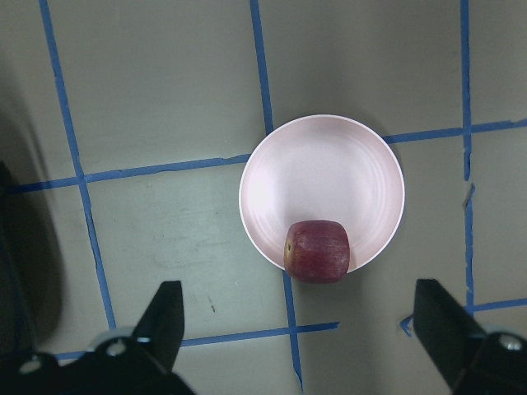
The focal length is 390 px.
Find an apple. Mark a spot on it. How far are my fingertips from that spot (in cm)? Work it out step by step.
Where the fingertips would meet: pixel (297, 289), depth ≈ 15.9 cm
Apple: pixel (317, 244), depth ≈ 41.5 cm
Forward = object depth - fingertip depth = 41.5 - 15.9 = 25.6 cm
Right of the fingertips ≈ 3.9 cm
Down from the fingertips ≈ 1.4 cm
Total distance = sqrt(forward^2 + right^2 + down^2) = sqrt(25.6^2 + 3.9^2 + 1.4^2) = 25.9 cm
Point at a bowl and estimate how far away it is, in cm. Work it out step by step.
Location: (323, 166)
Opposite edges: (240, 189), (404, 195)
Apparent size = sqrt((404 - 240)^2 + (195 - 189)^2) = 164 px
Physical size ≈ 19.5 cm
Distance from the camera = focal length * physical size / apparent size = 390 * 19.5 / 164 = 46.4 cm
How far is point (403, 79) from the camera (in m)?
0.455
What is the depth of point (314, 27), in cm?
44.2
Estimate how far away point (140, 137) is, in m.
0.463
